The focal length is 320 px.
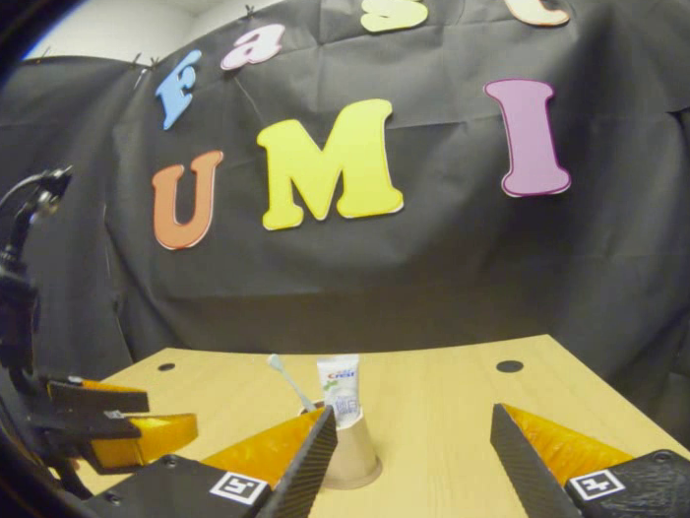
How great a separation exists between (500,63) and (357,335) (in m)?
0.84

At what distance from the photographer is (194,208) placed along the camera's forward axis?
87.2cm

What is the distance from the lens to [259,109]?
31.69 inches

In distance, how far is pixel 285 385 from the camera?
0.60 metres

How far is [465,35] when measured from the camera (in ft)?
1.97

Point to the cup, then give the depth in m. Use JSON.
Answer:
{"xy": [355, 455], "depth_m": 0.285}

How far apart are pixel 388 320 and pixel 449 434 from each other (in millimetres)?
369

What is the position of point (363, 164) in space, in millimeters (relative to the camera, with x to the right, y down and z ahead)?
(36, -244, 693)

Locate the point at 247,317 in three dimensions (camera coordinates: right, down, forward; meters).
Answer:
(-0.266, 0.171, 0.804)

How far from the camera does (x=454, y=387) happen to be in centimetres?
48.9

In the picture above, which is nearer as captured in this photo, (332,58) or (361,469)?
(361,469)

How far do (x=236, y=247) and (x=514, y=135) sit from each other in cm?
73.8

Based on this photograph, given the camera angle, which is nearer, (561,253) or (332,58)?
(561,253)

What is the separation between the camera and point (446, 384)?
0.51m

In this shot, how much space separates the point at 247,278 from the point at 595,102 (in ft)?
3.28

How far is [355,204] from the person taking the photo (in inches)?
27.56

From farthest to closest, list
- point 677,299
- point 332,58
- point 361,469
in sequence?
point 332,58 → point 677,299 → point 361,469

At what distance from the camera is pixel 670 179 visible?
0.41m
